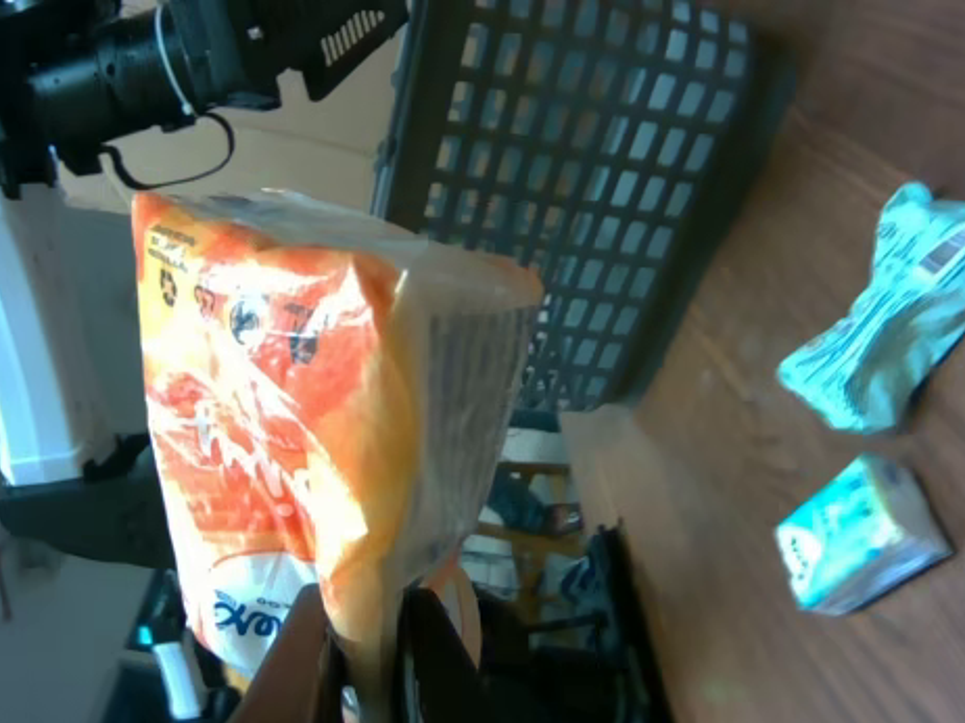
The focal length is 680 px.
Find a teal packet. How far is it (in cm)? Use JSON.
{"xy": [861, 540], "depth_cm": 31.2}
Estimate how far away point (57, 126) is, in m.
0.364
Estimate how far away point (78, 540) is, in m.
0.420
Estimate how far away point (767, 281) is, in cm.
46.6
